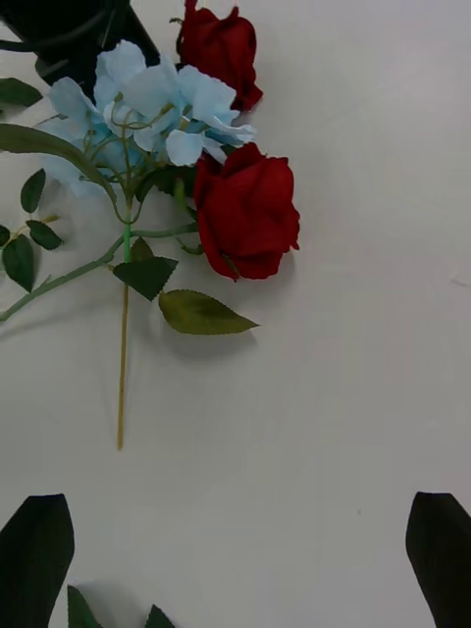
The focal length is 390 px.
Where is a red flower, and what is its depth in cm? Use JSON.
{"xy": [247, 212], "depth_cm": 23.6}
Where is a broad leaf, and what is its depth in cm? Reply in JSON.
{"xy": [19, 258], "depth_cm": 35.0}
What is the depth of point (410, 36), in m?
0.32
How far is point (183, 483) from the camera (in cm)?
26.0
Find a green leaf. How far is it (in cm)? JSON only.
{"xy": [181, 310], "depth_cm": 27.7}
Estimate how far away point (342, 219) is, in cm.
28.7
